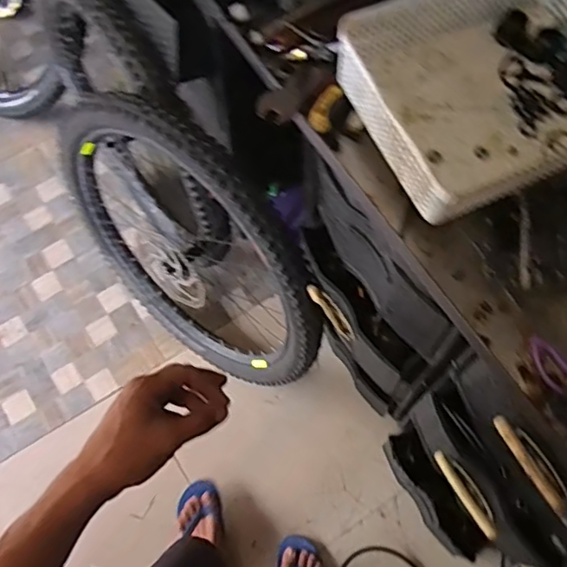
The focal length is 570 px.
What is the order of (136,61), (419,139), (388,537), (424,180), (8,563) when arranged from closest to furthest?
(8,563) → (424,180) → (419,139) → (136,61) → (388,537)

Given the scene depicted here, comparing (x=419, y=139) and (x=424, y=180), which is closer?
(x=424, y=180)

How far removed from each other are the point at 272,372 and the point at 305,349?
0.678 feet

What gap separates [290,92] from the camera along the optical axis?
0.723 metres

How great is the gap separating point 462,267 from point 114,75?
1337mm

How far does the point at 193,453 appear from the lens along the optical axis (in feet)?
4.528

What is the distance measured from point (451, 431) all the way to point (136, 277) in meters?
0.902

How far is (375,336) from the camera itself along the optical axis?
0.988m

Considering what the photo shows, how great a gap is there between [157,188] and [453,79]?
3.409ft

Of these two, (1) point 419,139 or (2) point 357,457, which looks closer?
(1) point 419,139

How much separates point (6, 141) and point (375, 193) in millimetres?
1417

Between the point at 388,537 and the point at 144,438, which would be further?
the point at 388,537

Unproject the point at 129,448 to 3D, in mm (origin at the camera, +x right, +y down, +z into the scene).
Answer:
(-121, 132, 465)

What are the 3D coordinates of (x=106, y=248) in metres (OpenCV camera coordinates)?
(-0.424, -0.081, 1.430)

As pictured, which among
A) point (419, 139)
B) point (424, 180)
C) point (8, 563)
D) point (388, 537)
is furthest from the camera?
point (388, 537)

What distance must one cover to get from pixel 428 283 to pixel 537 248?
0.422 ft

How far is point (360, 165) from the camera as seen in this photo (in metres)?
0.701

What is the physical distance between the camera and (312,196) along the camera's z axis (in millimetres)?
948

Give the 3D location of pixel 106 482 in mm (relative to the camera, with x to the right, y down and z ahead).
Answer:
(-137, 156, 457)

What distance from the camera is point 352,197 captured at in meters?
0.720

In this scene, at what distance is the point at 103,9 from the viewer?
102.7 cm

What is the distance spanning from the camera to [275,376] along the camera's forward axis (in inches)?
49.97

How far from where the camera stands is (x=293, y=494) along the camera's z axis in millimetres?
1357
